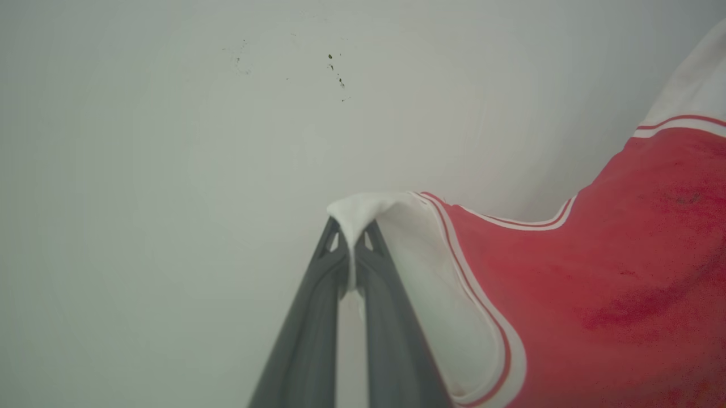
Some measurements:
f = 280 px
What's the z-distance of pixel <53, 166> from the camera in centimetres? Format: JSON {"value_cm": 25.6}
From the camera, how far is pixel <52, 107> in centimetres? Format: JSON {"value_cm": 25.2}
Guess how far pixel <54, 54> is from the lens. (Unit: centimetres) Format: JSON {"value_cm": 24.6}
